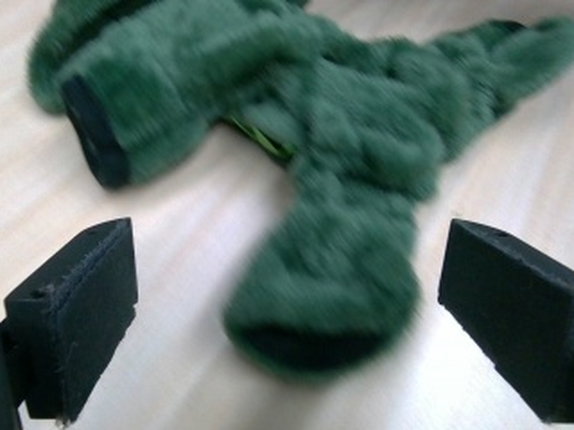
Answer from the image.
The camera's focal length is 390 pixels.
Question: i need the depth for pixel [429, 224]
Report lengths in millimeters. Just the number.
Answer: 178

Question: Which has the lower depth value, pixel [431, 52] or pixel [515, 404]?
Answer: pixel [515, 404]

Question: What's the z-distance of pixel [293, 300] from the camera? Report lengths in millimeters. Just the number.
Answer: 122

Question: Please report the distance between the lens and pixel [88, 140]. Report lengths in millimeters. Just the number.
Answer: 150

